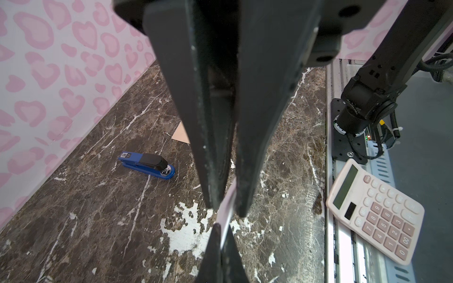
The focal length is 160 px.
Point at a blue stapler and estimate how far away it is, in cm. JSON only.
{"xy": [146, 164], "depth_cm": 37.1}
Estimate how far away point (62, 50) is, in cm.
45.2
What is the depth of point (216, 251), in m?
0.070
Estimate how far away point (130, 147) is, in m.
0.474
